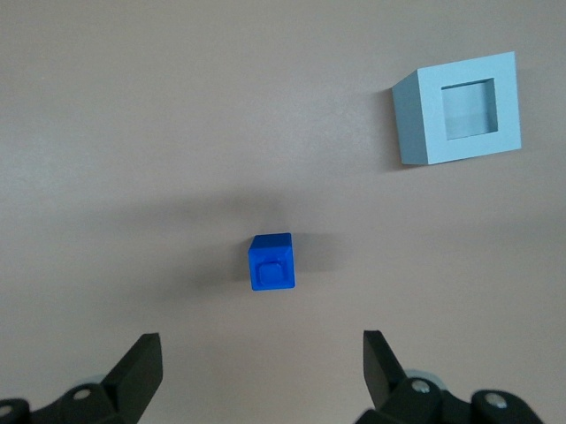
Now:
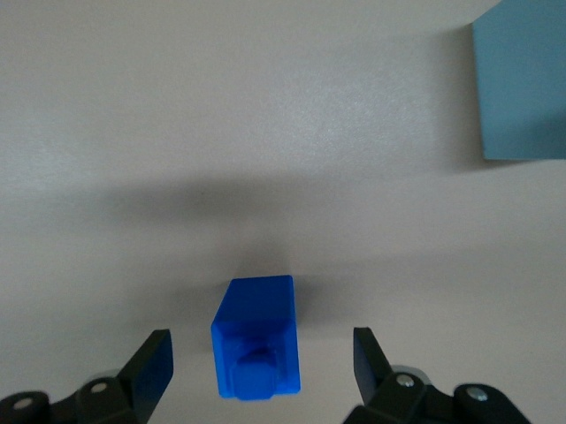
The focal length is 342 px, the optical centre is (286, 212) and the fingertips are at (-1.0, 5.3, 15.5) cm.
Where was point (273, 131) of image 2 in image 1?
[280, 148]
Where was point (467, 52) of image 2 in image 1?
[390, 103]
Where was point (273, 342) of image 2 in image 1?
[280, 257]
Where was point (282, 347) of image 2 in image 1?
[285, 262]
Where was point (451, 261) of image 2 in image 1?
[388, 224]
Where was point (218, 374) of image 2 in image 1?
[252, 275]
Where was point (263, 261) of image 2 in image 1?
[273, 225]
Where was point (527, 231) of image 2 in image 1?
[431, 206]
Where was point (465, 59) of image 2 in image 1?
[389, 107]
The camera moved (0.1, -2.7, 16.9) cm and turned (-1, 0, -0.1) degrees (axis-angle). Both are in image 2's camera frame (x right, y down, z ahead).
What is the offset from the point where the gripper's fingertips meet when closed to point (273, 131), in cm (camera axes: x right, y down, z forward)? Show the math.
Match in image 1: (280, 148)
Lens distortion: small
Without the rotation = (280, 148) rotated by (1, 0, 0.1) degrees = (280, 142)
Shift in y = 142 - 131 = 11 px
Pixels from centre = 142 - 212 = -70 px
Depth = (focal length × move down - pixels from centre × move ahead) / shift = (342 × (-2.7) - (-70) × 16.9) / 11 = (-923.4 - (-1183)) / 11 = 259.6 / 11 = 23.6 cm
Right of the camera = (x - centre x) × depth / focal length = (273 - 286) × 23.6 / 342 = -0.9 cm
Down from the camera = (y - centre y) × depth / focal length = (131 - 212) × 23.6 / 342 = -5.6 cm
Offset = (right, down, depth) - fingertips = (-0.9, -5.6, 23.6) - (-1.0, 5.3, 15.5) = (0.1, -10.9, 8.1) cm
Between the fingers? no
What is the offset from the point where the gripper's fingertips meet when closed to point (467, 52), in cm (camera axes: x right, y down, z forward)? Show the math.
Match in image 1: (390, 103)
Lens distortion: small
Without the rotation = (390, 103) rotated by (1, 0, 0.1) degrees = (391, 97)
Shift in x = 391 - 467 = -76 px
Pixels from centre = 391 - 286 = 105 px
Depth = (focal length × move right - pixels from centre × move ahead) / shift = (342 × 0.1 - 105 × 16.9) / (-76) = (34.2 - 1774.5) / (-76) = -1740.3 / (-76) = 22.9 cm
Right of the camera ≈ 12.2 cm
Down from the camera ≈ -10.9 cm
Offset = (right, down, depth) - fingertips = (12.2, -10.9, 22.9) - (-1.0, 5.3, 15.5) = (13.2, -16.2, 7.4) cm
Between the fingers? no
